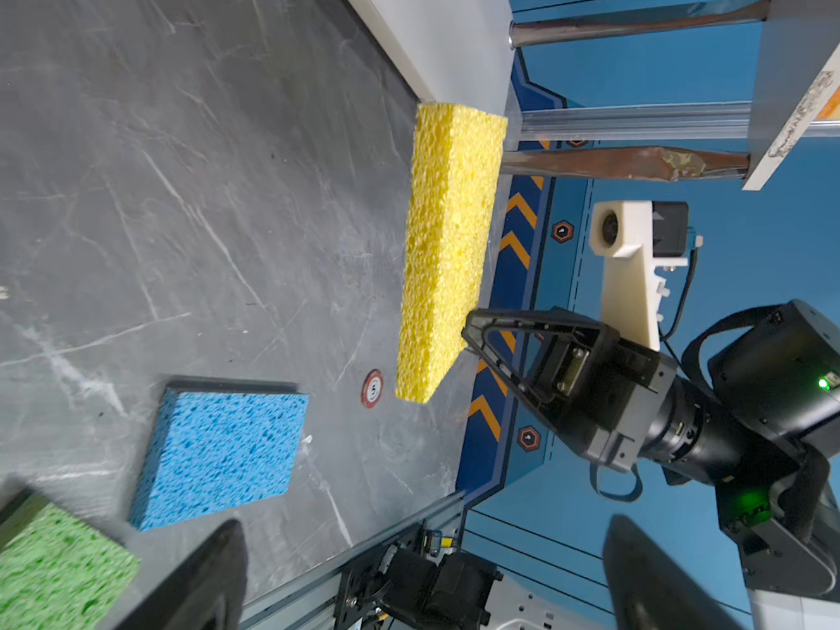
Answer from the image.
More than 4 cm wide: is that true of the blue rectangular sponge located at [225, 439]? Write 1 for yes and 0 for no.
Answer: 1
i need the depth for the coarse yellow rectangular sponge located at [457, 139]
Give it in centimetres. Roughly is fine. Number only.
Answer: 17
